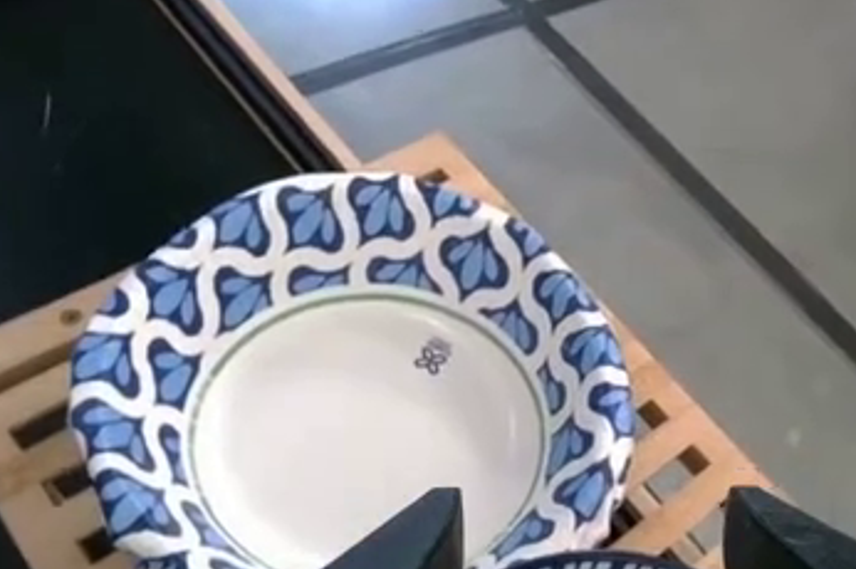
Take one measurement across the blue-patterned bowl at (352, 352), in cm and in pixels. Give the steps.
Actual size ≈ 18.3 cm
Edge pixels: (81, 447), (606, 324)
Apparent size = √((606 - 81)² + (447 - 324)²) = 539 px
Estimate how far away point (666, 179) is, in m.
1.916
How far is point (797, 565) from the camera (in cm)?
8.3
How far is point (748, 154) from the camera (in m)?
2.009
